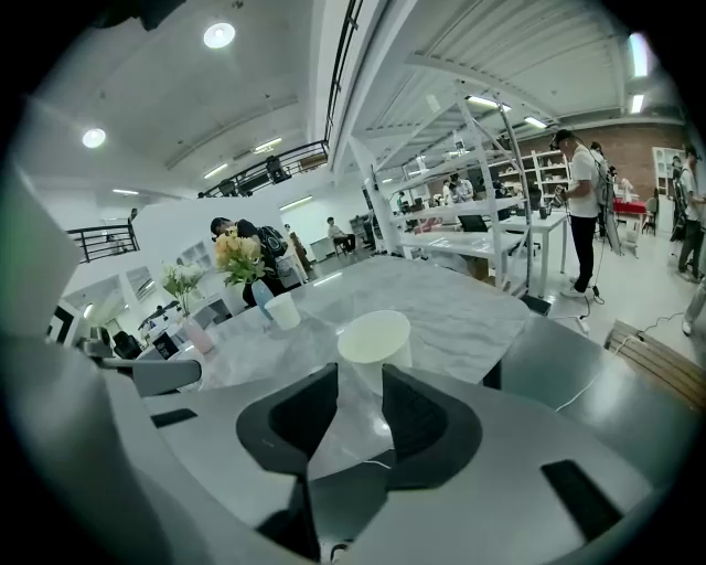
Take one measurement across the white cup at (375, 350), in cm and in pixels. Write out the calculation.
True span ≈ 6.4 cm
Edge pixels: (352, 367), (410, 326)
Apparent span = √((410 − 352)² + (367 − 326)²) = 71 px
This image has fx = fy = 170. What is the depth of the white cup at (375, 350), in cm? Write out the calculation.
Distance = focal length × true span / apparent span = 170 × 6.4 / 71 = 15.3 cm
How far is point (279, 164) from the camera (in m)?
4.016
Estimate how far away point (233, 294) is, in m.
3.068
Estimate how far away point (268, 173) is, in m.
4.049
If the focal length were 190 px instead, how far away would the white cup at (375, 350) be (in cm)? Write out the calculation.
Distance = focal length × true span / apparent span = 190 × 6.4 / 71 = 17.1 cm
